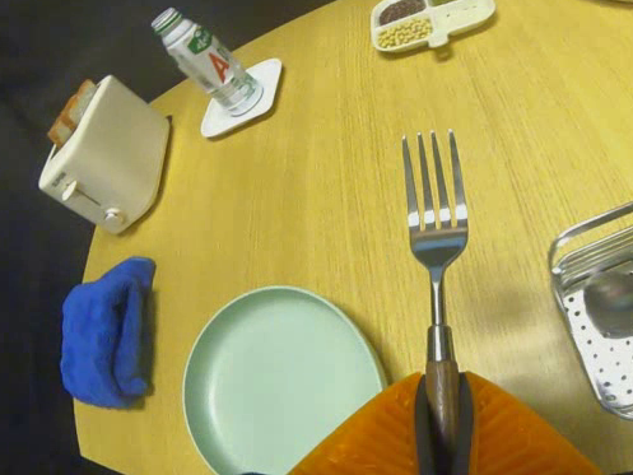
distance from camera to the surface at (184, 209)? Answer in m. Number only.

0.514

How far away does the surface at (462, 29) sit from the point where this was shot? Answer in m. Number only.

0.384

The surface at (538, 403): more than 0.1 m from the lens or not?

Yes

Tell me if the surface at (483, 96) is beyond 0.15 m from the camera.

Yes

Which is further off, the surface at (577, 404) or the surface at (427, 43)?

surface at (427, 43)

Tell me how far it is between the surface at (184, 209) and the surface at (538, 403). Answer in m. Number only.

0.459

